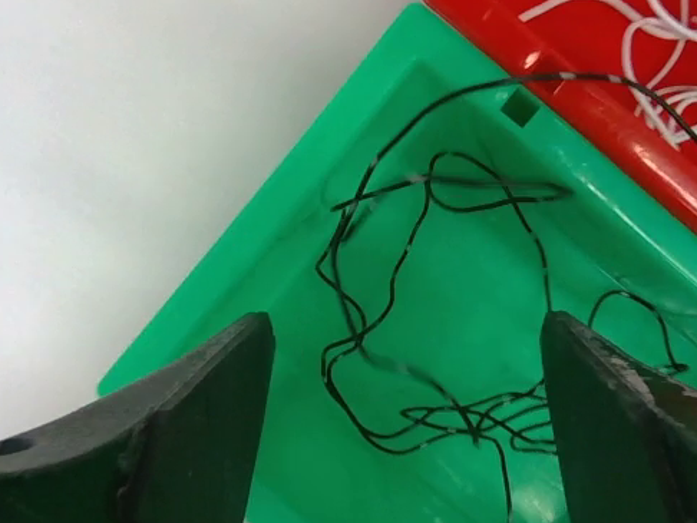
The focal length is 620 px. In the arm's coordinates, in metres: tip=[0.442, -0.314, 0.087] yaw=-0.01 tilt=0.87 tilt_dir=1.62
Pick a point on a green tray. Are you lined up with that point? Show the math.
Green tray: at (268, 258)
Spot straight below the gripper: (421, 296)
Offset right in the picture ≈ -0.034 m
Offset up in the picture ≈ 0.016 m
Picture right, in the arm's axes = (cos(yaw), sin(yaw)) = (cos(-0.01), sin(-0.01)) = (1.000, -0.010)
Picture up, in the arm's axes = (-sin(yaw), cos(yaw)) = (0.010, 1.000)
Move = offset right × picture right + offset up × picture up = -0.034 × (1.000, -0.010) + 0.016 × (0.010, 1.000) = (-0.034, 0.016) m
New position = tip + move = (0.442, -0.314) + (-0.034, 0.016) = (0.408, -0.298) m
Distance to move = √((-0.034)² + 0.016²) = 0.038 m
Lined up (within 0.02 m)? 0.038 ≥ 0.02, so no
